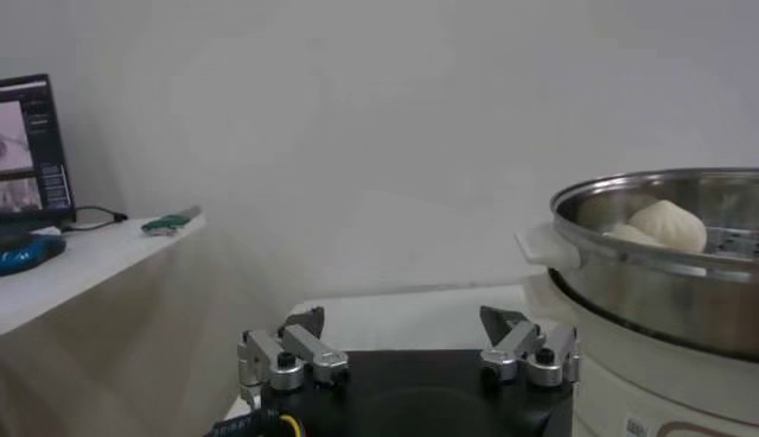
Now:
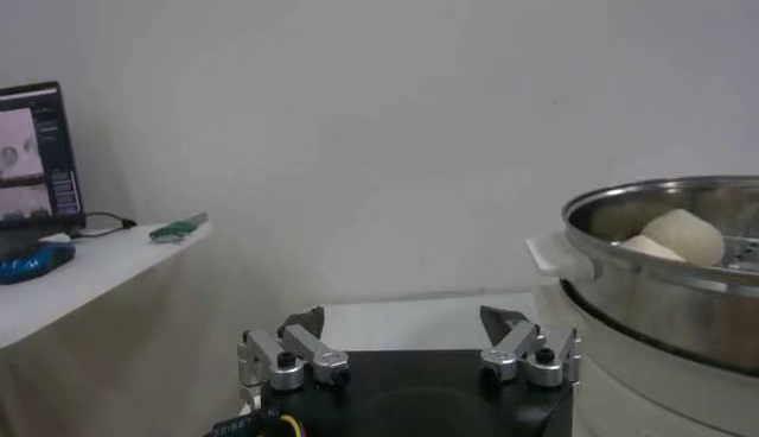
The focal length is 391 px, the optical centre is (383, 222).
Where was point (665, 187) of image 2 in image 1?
[650, 179]
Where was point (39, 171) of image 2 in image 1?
[29, 165]
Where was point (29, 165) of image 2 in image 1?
[18, 158]
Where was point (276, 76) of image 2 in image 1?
[269, 70]
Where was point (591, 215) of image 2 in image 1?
[578, 206]
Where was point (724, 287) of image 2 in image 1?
[704, 273]
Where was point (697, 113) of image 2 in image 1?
[683, 107]
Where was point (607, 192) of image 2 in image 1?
[595, 184]
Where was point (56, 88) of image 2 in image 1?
[46, 81]
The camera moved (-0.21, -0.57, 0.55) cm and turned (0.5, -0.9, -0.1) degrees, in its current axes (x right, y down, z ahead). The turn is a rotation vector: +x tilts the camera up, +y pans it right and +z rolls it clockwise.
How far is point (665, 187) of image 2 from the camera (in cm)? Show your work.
Same point in image 1: (650, 179)
Lens distortion: small
Corrected for the turn = (650, 179) rotated by (-0.5, 0.9, 0.1) degrees = (659, 182)
Shift in x = 659 - 665 = -6 px, too small to triangulate
Depth by eye ≈ 46.1 cm
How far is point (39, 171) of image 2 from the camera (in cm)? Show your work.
Same point in image 1: (29, 165)
Lens distortion: small
Corrected for the turn = (29, 165) rotated by (-0.5, 0.9, 0.1) degrees = (41, 169)
Shift in x = 41 - 39 = 2 px, too small to triangulate
Depth by eye ≈ 68.3 cm
